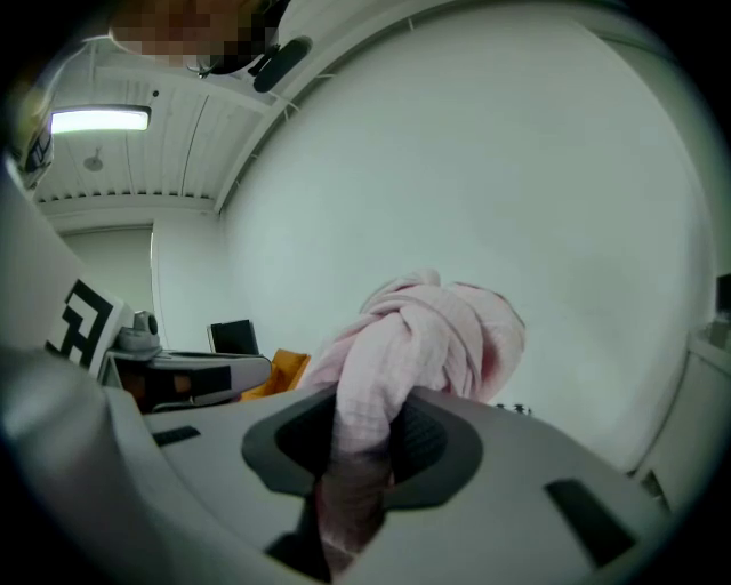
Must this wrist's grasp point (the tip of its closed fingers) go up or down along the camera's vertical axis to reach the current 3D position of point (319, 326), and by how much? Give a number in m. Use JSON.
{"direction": "down", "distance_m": 0.130}

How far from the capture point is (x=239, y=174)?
141.4cm

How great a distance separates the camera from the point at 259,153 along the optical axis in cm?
121.1

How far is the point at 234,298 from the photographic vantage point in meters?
1.676

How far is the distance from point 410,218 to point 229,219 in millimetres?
2242

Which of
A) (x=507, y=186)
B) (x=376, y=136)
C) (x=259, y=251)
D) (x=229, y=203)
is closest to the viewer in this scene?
(x=507, y=186)

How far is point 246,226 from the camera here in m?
1.385

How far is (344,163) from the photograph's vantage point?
71.0cm

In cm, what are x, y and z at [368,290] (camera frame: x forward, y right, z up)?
(72.1, 0.5, 0.8)

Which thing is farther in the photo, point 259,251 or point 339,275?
point 259,251

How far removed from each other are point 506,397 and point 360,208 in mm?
896

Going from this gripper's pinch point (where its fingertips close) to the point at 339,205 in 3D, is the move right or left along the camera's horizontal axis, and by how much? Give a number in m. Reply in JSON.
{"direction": "left", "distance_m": 0.121}

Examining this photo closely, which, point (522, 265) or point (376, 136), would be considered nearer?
point (522, 265)

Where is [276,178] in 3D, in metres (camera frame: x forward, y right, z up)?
(1.046, -0.656, 0.830)

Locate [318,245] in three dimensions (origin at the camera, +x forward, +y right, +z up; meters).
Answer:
(0.862, -0.254, 0.247)

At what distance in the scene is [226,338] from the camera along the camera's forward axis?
127.9cm

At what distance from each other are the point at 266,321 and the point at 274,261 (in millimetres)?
512

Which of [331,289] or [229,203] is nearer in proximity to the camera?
[331,289]

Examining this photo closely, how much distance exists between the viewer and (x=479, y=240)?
47.0 cm

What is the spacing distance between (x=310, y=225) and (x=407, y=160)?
58.1 centimetres

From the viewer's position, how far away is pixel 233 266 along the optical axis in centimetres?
164.3

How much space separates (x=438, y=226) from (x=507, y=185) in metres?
0.262

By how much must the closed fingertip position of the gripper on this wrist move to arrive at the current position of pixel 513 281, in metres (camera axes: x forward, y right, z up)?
(0.322, 0.444, 0.086)

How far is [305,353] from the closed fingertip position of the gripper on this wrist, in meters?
1.041

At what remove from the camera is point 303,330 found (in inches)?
39.63

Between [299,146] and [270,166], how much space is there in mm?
409

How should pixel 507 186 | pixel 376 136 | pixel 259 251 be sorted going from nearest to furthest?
1. pixel 507 186
2. pixel 376 136
3. pixel 259 251
